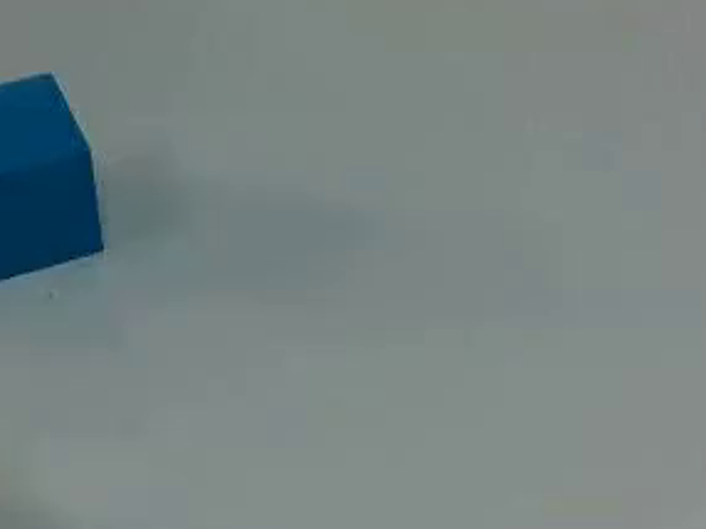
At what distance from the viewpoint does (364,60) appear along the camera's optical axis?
656 millimetres

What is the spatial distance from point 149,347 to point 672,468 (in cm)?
18.4

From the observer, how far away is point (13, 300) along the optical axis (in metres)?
0.546

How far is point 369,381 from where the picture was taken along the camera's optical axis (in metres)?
0.523

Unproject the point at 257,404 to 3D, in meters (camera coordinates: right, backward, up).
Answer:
(-0.033, -0.514, -0.048)

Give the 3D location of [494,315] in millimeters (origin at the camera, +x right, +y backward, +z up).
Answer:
(51, -549, -18)

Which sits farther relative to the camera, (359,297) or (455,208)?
(455,208)

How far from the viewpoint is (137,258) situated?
1.850 ft

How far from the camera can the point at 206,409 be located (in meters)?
0.511

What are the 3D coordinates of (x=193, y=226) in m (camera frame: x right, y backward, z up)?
(-0.061, -0.578, 0.015)

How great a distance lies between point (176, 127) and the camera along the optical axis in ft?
2.035

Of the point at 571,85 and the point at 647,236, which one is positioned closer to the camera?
the point at 647,236

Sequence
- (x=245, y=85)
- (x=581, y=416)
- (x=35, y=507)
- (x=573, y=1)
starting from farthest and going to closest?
1. (x=573, y=1)
2. (x=245, y=85)
3. (x=581, y=416)
4. (x=35, y=507)

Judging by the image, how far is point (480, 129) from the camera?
24.60 inches

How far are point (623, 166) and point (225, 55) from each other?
0.175 m

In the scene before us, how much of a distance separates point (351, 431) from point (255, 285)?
3.09 inches

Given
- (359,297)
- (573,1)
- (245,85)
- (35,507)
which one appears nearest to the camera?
(35,507)

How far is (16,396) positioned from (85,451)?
3.6 cm

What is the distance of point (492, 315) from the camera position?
0.549 meters

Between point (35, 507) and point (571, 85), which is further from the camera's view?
point (571, 85)

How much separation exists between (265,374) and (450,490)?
3.15 inches

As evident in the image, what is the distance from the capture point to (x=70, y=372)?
522mm

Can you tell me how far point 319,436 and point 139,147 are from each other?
16.7cm
